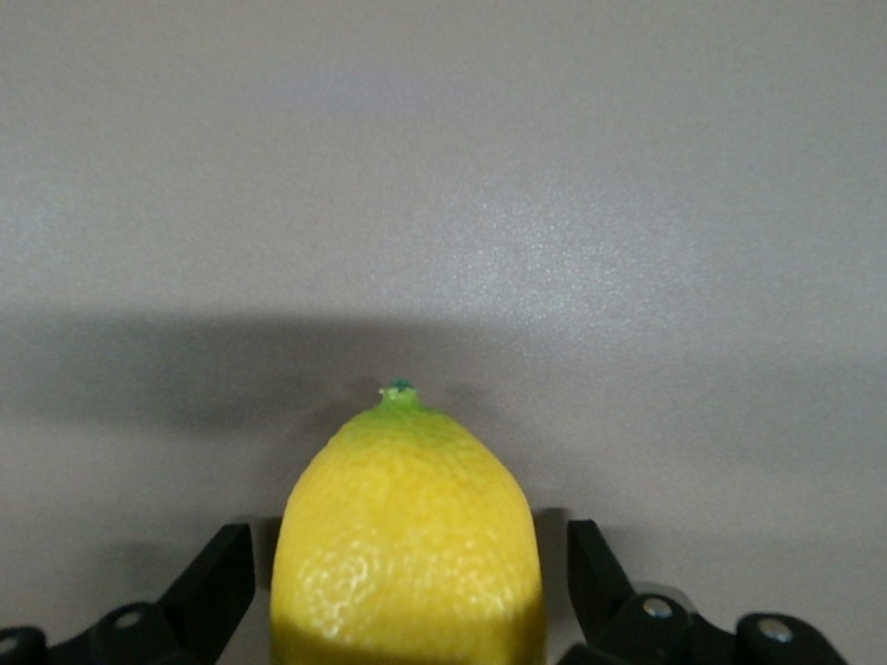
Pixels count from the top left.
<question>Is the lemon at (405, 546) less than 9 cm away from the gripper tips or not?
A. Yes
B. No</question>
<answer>A. Yes</answer>
